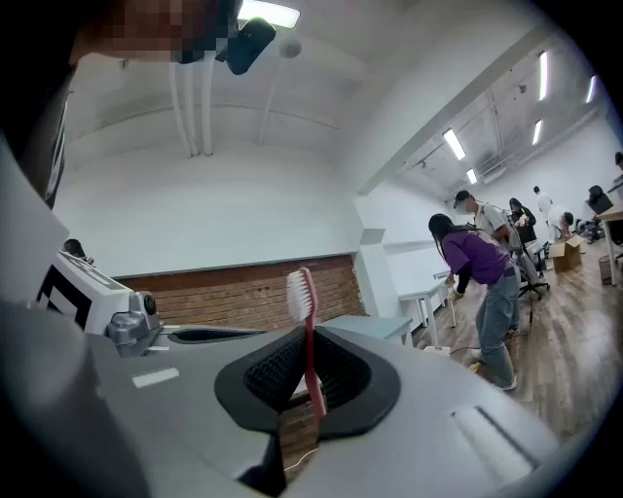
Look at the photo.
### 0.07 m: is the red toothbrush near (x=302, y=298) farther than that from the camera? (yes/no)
yes

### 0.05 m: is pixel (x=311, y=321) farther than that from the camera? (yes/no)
yes

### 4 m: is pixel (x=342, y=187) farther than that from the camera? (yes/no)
no

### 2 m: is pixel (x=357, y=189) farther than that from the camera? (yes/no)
no

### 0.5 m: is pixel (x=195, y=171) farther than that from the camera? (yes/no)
yes

